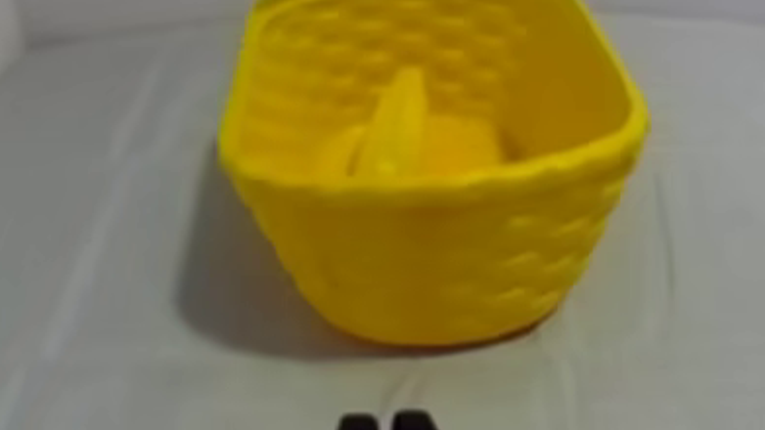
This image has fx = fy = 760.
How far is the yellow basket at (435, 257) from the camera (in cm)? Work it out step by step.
Real size ≈ 17.5 cm
Edge pixels: (220, 155), (636, 155)
Size in the image = 636 - 220 = 416 px
Depth = focal length × real size / size in the image = 760 × 17.5 / 416 = 32.0 cm
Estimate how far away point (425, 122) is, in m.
0.510
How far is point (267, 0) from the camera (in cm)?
43.2
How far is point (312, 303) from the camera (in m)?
0.373
